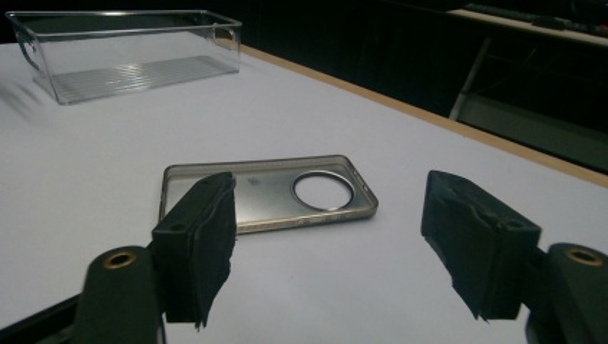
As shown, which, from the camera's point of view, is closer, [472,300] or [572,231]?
[472,300]

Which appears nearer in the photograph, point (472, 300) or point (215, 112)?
point (472, 300)

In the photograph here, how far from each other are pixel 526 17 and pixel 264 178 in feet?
4.630

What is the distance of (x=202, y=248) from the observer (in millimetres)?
71

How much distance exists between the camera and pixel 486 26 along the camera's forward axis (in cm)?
95.3

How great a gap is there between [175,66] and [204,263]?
416mm

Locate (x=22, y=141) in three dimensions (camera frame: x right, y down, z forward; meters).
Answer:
(-0.247, -0.028, 0.273)

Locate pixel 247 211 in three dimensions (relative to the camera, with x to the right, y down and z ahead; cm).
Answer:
(-4.2, 2.9, 23.8)

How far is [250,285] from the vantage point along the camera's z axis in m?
0.187

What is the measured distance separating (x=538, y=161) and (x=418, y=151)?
19.4cm

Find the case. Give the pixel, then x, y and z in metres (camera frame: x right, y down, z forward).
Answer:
(277,194), at (-0.021, 0.018, 0.261)

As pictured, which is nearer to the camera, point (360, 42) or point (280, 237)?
point (280, 237)

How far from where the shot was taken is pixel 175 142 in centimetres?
30.3

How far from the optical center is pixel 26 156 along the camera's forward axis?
25.5 centimetres

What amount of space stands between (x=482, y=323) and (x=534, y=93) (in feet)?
5.641

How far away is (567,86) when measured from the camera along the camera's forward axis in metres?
1.435

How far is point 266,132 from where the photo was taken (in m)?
0.344

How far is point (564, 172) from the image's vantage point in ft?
1.304
